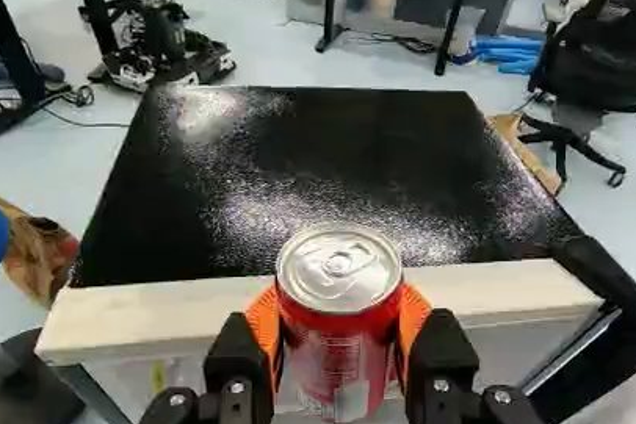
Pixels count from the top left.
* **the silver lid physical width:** 56 millimetres
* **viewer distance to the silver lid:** 169 millimetres
